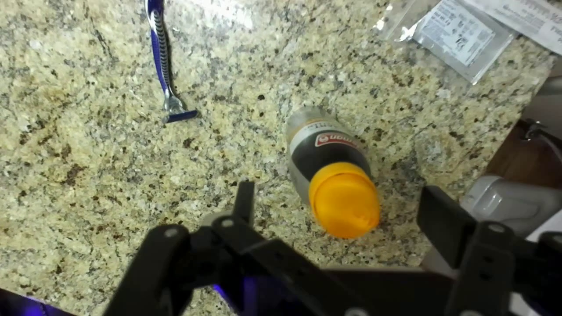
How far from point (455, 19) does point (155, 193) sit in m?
0.35

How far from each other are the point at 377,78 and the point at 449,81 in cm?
7.3

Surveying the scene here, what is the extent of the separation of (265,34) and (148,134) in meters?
0.16

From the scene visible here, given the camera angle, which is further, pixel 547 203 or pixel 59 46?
pixel 547 203

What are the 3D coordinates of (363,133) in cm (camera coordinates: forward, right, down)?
(34.1, 8.8, -2.8)

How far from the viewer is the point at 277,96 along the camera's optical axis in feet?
1.08

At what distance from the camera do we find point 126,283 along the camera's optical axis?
0.09 metres

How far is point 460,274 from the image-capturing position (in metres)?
0.09

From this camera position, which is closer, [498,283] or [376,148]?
[498,283]

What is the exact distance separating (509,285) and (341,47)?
27.3 cm

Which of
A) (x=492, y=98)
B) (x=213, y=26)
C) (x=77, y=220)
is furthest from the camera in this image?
(x=77, y=220)

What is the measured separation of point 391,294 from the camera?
0.09 m

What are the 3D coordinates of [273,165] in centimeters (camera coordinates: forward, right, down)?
(35.0, -0.8, 0.6)

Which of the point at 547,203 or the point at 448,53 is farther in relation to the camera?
the point at 547,203

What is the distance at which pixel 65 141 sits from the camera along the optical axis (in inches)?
13.49

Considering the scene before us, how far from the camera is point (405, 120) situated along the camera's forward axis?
33.8 centimetres

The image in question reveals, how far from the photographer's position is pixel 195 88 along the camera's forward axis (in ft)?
1.07

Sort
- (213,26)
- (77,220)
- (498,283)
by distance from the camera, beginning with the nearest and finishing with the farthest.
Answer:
(498,283)
(213,26)
(77,220)

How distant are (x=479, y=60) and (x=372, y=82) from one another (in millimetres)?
105

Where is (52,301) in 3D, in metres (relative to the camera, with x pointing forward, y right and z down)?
(0.404, -0.287, 0.178)

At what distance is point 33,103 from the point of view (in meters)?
0.33

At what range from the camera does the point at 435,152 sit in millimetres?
349
